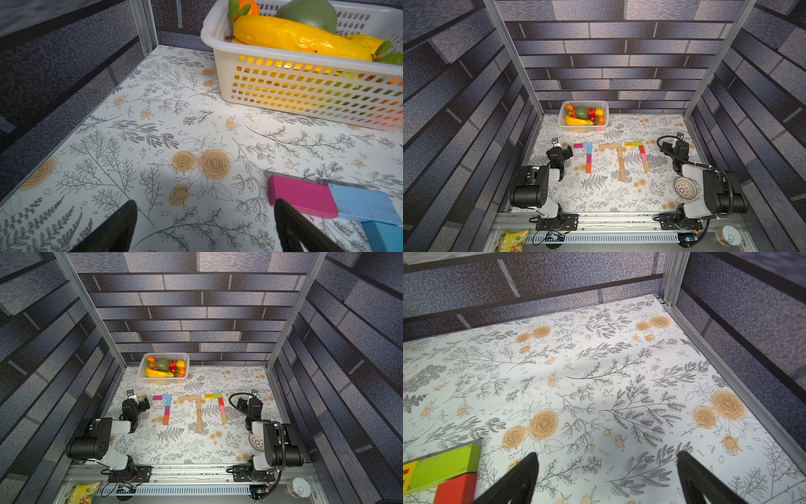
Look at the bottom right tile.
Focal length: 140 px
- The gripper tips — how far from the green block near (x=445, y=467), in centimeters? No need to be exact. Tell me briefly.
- Distance is 20 cm.
